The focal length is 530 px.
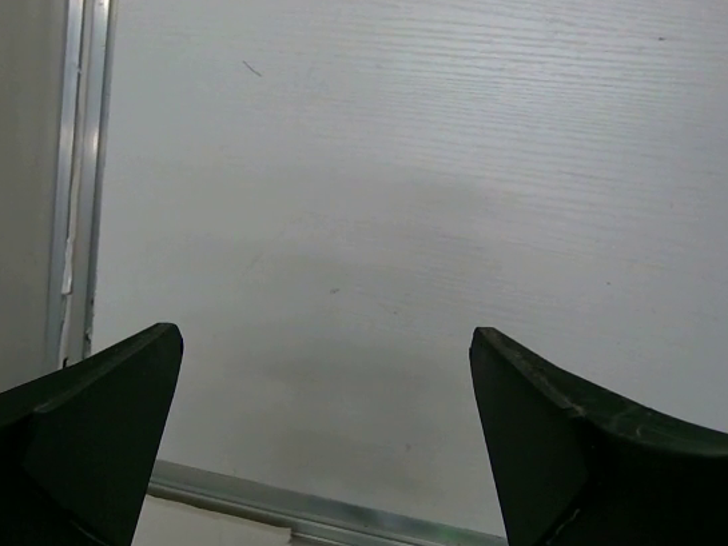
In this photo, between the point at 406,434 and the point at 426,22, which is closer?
the point at 426,22

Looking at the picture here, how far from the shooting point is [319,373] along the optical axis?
12.60 inches

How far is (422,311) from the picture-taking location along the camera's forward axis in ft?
1.009

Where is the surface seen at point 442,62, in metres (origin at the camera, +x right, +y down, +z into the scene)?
(0.043, -0.115, 0.288)

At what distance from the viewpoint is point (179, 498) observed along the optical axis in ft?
1.126

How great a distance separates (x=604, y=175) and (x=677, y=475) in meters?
0.260

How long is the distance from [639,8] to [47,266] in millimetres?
384

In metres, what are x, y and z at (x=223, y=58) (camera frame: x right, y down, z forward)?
(-0.082, -0.125, 0.302)

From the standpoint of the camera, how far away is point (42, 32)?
12.50 inches

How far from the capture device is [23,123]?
32.5 cm

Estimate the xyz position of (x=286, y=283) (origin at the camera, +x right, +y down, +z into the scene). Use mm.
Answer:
(-47, 6, 315)

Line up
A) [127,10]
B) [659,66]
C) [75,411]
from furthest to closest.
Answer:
[127,10] > [659,66] > [75,411]

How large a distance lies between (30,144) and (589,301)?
0.358 m

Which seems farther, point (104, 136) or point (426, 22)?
point (104, 136)

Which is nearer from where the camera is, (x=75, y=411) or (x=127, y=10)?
(x=75, y=411)

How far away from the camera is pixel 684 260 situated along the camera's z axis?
288mm

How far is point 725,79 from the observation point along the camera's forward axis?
0.274 m

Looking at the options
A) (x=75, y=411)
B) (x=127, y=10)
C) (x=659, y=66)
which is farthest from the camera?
(x=127, y=10)

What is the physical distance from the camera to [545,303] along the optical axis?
299 millimetres

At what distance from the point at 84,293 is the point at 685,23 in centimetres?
38.0

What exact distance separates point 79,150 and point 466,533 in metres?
0.342

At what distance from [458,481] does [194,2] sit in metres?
0.324

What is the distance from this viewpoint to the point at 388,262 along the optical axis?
306 millimetres
